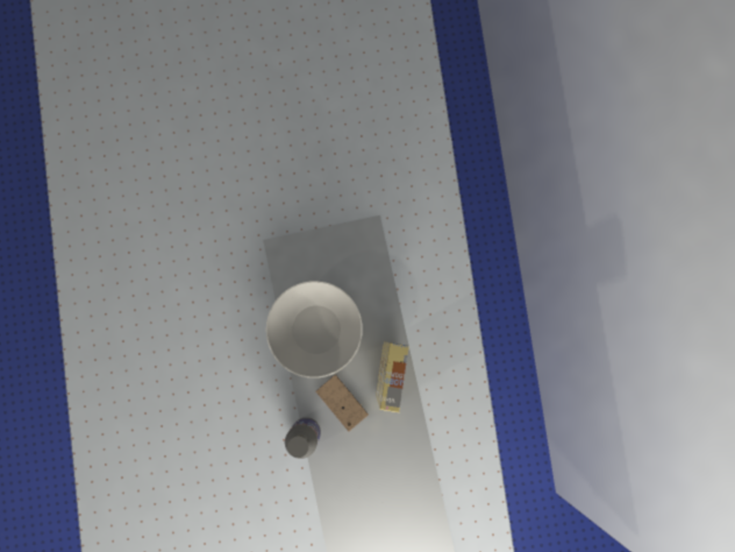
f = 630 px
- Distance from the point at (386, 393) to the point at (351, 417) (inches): 8.4
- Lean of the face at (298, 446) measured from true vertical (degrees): 90
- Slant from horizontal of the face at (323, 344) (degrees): 1
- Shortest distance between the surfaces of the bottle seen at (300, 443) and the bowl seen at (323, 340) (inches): 2.7
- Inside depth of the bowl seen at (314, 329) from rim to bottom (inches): 2.2
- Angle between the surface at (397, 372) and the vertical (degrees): 90
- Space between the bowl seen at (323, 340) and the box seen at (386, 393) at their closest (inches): 1.5
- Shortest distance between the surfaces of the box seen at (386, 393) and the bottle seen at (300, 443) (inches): 4.1
